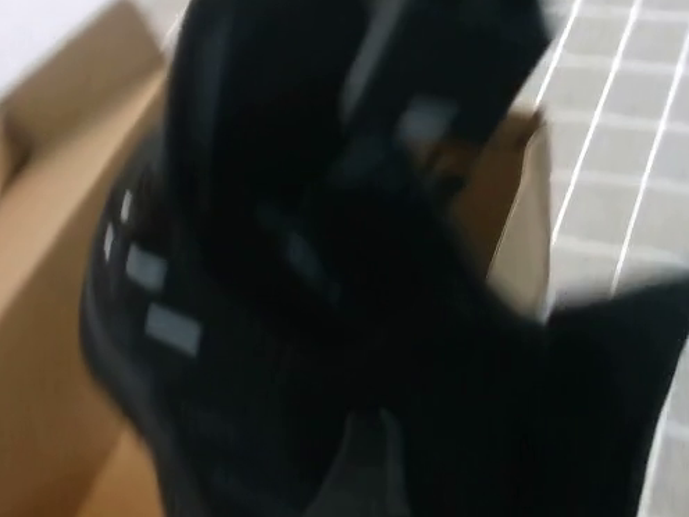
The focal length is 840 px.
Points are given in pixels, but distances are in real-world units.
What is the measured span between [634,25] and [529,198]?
0.877 feet

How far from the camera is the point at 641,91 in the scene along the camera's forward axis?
1.796ft

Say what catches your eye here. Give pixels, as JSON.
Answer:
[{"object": "shoe", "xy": [238, 298]}]

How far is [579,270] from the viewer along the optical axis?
481mm

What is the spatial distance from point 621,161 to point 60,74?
0.342 m

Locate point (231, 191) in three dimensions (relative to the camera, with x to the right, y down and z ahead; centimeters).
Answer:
(-2.3, -1.4, 17.0)

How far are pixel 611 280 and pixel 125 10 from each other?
0.300m

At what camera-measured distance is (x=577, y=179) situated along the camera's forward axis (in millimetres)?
518

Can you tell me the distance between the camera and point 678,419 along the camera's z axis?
0.417 m

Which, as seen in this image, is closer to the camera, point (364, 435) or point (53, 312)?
point (364, 435)

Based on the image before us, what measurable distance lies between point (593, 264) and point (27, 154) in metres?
0.373

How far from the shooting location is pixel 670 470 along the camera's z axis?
402 mm

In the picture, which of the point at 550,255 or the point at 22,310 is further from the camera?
the point at 550,255

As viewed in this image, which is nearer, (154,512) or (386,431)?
(386,431)

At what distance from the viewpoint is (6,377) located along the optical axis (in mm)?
392

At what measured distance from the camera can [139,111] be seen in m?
0.442

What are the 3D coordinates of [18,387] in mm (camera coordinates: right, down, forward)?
(-156, 62, 398)

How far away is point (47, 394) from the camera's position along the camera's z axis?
0.415 meters
